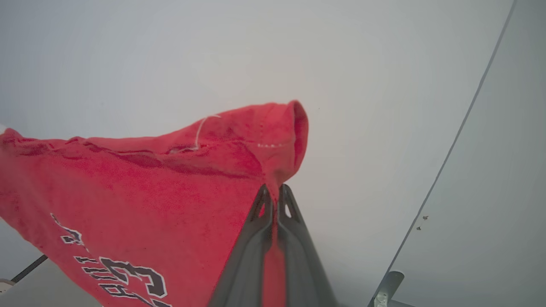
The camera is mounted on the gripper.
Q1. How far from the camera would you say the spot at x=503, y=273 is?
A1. roughly 49.1 cm

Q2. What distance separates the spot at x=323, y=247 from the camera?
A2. roughly 53.0 cm

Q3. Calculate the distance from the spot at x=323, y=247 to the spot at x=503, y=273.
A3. roughly 45.3 cm

